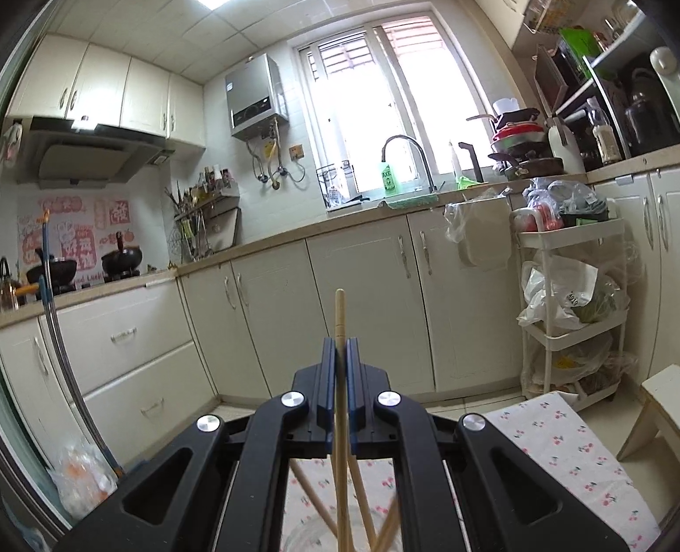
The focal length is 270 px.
Next, the distance between pixel 158,268 and pixel 528,369. I need it in centimetres. Return JSON.
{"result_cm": 215.6}
Which is closer: pixel 348,219, pixel 321,139? Return JSON.
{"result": "pixel 348,219"}
What's the depth of pixel 507,196 in this frame (centimetres)? Return JSON.
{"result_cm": 70.4}
Work out how far pixel 348,219 is from pixel 507,196. I need it in centimetres. Return JSON.
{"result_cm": 54.2}
Depth reading at pixel 528,369 (centimetres)? Return JSON.
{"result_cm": 71.8}
Relative to the camera, is pixel 158,268 nearer than pixel 402,277? Return JSON.
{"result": false}
How far is it from pixel 402,277 over to pixel 321,139 (centimetres)? Return JSON.
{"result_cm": 113.4}
